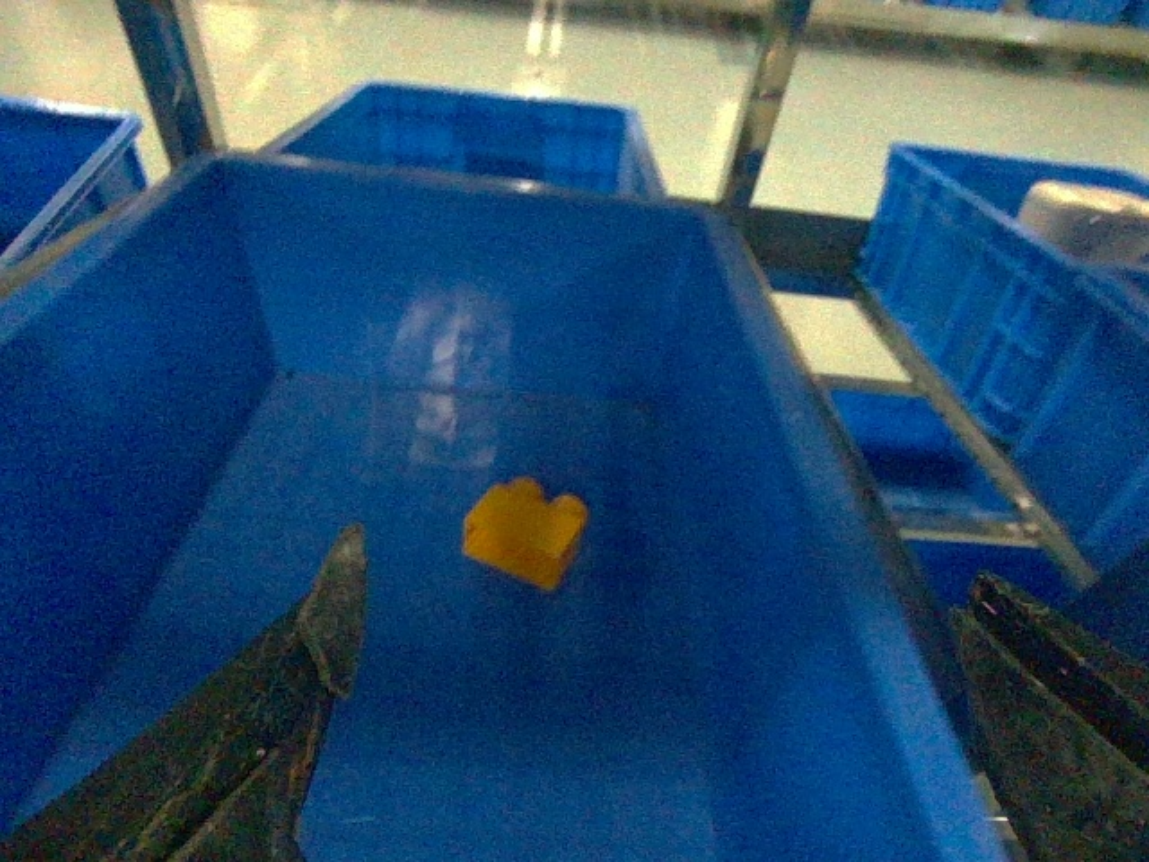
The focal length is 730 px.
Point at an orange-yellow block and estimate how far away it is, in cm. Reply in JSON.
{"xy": [521, 534], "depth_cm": 42.9}
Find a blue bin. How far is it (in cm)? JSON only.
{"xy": [289, 351], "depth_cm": 56.3}
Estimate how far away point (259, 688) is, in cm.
7.6
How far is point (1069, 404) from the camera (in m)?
0.560
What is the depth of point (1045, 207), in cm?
83.1
